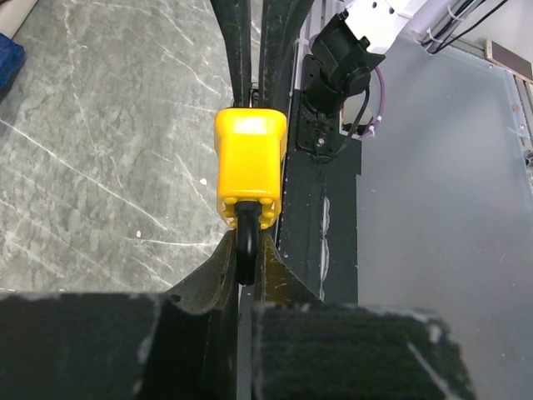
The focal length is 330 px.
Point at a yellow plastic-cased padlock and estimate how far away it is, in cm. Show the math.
Location: (251, 135)
Endpoints: (218, 168), (280, 168)
Size in pixels = 280 - 218 = 62 px
True size: about 2.2 cm
Distance = focal length * true size / size in pixels = 330 * 2.2 / 62 = 11.7 cm
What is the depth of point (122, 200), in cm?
39.6
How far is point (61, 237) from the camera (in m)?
0.361
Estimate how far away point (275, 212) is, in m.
0.125
